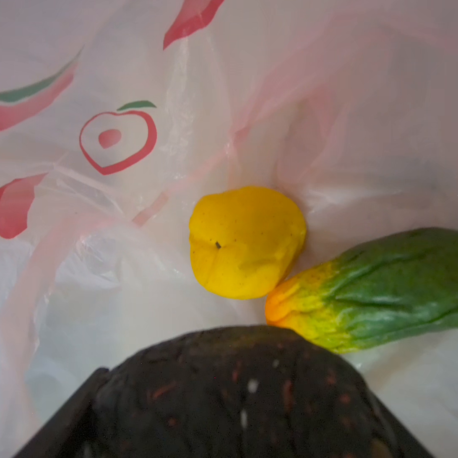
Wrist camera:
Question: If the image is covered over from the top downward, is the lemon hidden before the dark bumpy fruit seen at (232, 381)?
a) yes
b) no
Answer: a

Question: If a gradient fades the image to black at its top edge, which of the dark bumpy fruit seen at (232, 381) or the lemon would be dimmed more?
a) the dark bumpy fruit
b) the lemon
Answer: b

